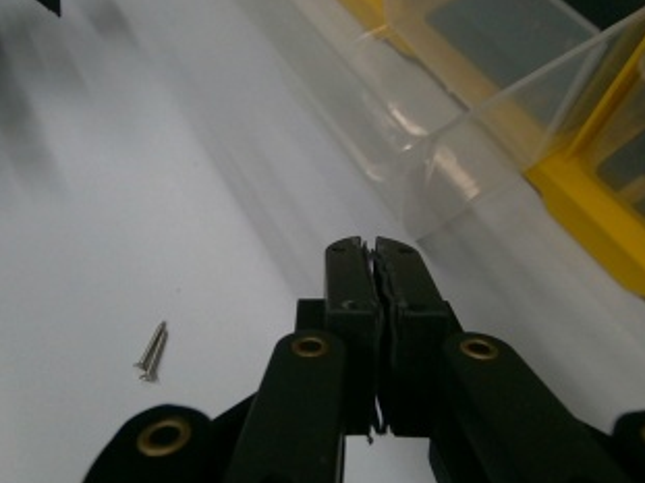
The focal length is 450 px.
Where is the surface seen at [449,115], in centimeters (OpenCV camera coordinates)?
(7.0, -7.0, 24.9)

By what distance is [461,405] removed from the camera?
0.061m

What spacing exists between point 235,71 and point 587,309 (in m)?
0.234

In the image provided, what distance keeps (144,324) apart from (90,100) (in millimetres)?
155

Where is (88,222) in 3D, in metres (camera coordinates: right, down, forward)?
(-0.130, -0.010, 0.250)

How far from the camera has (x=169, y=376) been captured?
0.214 metres

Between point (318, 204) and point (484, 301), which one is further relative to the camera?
point (318, 204)

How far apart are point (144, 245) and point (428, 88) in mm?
181

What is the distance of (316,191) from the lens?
0.241 m

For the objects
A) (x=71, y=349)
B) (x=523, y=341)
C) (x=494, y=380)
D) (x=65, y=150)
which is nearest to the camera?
(x=494, y=380)

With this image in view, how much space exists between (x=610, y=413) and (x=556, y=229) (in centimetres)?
8.4

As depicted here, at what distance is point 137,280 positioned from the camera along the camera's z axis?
23.4 centimetres

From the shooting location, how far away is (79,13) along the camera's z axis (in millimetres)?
315

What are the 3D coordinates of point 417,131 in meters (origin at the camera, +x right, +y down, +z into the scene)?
(0.053, -0.060, 0.247)

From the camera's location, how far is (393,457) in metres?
0.190

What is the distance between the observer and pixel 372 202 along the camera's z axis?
0.771 ft

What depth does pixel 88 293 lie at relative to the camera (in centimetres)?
23.5

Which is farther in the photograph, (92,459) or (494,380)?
(92,459)

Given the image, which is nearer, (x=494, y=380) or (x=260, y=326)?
(x=494, y=380)

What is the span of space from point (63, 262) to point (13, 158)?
0.278ft

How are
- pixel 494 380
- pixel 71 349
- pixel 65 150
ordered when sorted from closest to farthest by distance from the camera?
pixel 494 380 → pixel 71 349 → pixel 65 150

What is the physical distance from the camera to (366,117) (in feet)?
0.836

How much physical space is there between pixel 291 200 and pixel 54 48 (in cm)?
20.9
